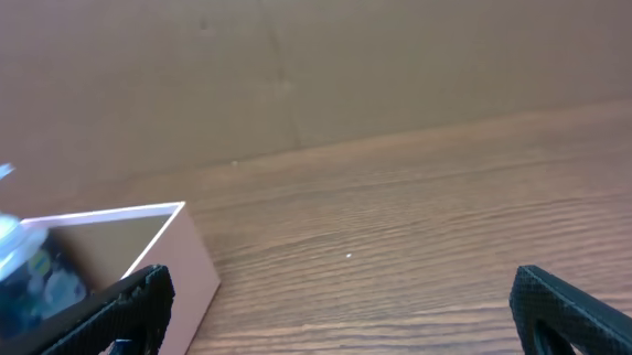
Aligning the TCP with the bottle at (36, 287) requires a shift to the left.
In the pointing direction, the distance still to close between the jaws and the bottle at (36, 287) is 163 millimetres.
